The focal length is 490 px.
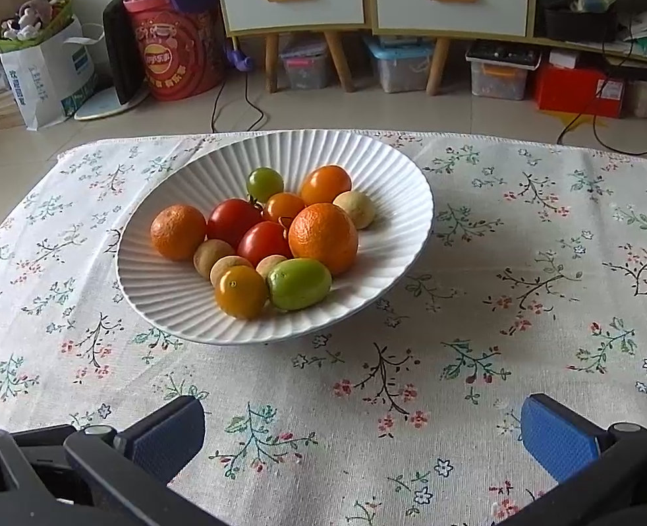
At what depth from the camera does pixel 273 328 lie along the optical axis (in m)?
0.246

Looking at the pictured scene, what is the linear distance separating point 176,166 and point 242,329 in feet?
0.836

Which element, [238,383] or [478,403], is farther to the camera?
[238,383]

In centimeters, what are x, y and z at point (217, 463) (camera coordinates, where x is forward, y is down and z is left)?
(23.6, 10.3, 5.6)

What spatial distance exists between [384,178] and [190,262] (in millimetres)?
144

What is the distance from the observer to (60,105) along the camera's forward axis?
4.698ft

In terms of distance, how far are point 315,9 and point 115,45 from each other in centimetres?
60.2

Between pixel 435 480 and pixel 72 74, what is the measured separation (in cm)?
167.5

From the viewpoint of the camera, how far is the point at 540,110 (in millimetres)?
1112

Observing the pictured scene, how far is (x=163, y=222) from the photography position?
0.301 metres

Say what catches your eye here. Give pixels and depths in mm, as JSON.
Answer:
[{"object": "orange tomato", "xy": [242, 291], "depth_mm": 253}, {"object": "floral tablecloth", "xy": [597, 299], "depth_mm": 279}, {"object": "white ribbed bowl", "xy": [156, 292], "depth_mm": 284}]

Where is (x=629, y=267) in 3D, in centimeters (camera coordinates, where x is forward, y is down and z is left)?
(29.5, 0.1, -21.3)

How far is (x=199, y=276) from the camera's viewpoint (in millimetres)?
313

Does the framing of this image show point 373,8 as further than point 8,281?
Yes

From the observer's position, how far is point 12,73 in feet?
4.294

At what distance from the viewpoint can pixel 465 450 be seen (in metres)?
0.224

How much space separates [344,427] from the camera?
0.797 feet
